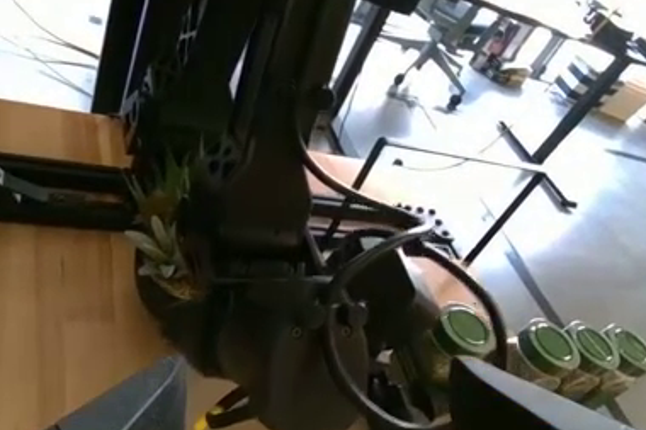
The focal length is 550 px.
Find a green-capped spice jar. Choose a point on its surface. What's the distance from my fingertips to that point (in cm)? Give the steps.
Where the fingertips would meet: pixel (321, 376), depth: about 10.9 cm
Green-capped spice jar: pixel (543, 352), depth: about 39.4 cm
Ahead = object depth - fingertip depth = 39.4 - 10.9 = 28.5 cm
Right of the fingertips: about 18.7 cm
Down from the fingertips: about 3.2 cm
Straight-line distance = sqrt(ahead^2 + right^2 + down^2) = sqrt(28.5^2 + 18.7^2 + 3.2^2) = 34.2 cm
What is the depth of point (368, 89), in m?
2.91
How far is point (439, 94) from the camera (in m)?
3.22
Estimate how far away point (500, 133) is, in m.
3.17
